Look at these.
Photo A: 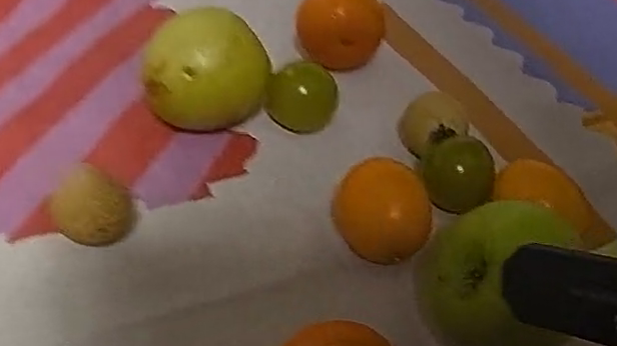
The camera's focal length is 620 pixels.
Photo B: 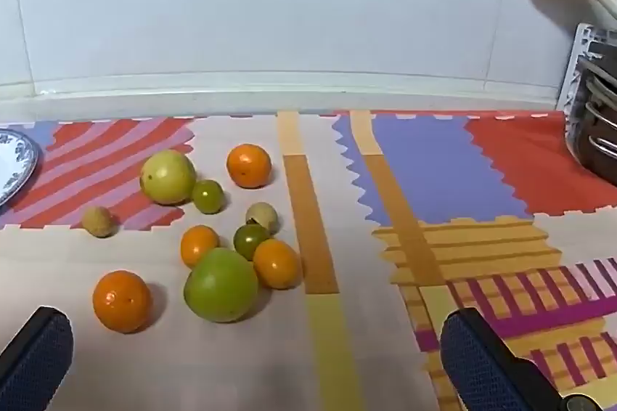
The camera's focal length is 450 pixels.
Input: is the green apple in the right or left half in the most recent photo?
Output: left
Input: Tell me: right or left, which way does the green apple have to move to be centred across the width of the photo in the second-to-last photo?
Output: right
